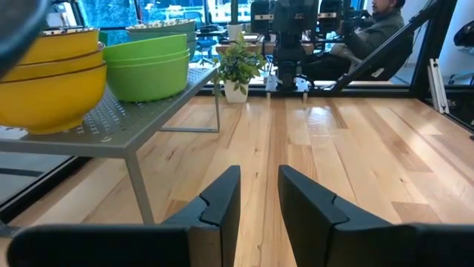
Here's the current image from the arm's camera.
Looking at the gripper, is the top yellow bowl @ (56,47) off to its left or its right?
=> Left, no doubt.
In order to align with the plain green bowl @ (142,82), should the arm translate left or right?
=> Pretty sure it's left.
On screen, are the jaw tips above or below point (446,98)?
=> The jaw tips appear below point (446,98) in the shot.
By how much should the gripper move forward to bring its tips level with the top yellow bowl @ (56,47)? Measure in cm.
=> Around 9.3 centimetres to go.
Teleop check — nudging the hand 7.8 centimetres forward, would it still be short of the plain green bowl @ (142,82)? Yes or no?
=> Yes
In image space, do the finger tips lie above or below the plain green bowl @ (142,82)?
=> In the image, the finger tips are below the plain green bowl @ (142,82).
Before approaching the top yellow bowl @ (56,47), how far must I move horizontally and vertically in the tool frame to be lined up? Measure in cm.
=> The gripper should go 14.7 centimetres left and 5.7 centimetres up.
